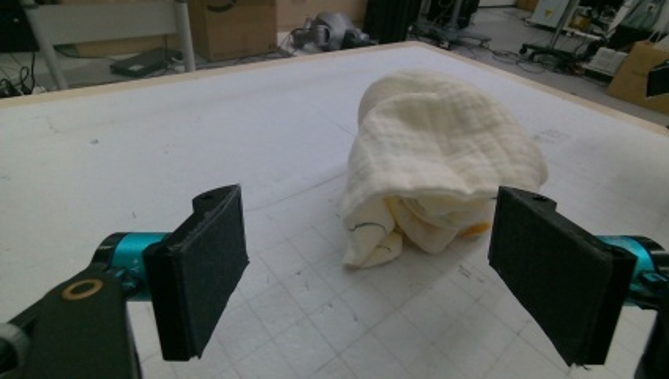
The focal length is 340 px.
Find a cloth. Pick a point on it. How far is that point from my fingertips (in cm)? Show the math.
Where the fingertips would meet: pixel (363, 212), depth ~ 11.4 cm
Cloth: pixel (441, 142), depth ~ 16.7 cm
Forward = object depth - fingertip depth = 16.7 - 11.4 = 5.3 cm
Right of the fingertips ~ 4.2 cm
Down from the fingertips ~ -3.0 cm
Total distance = sqrt(forward**2 + right**2 + down**2) = sqrt(5.3**2 + 4.2**2 + (-3.0)**2) = 7.4 cm
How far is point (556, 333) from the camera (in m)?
0.074
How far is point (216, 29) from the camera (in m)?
2.136
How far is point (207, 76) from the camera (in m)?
0.394
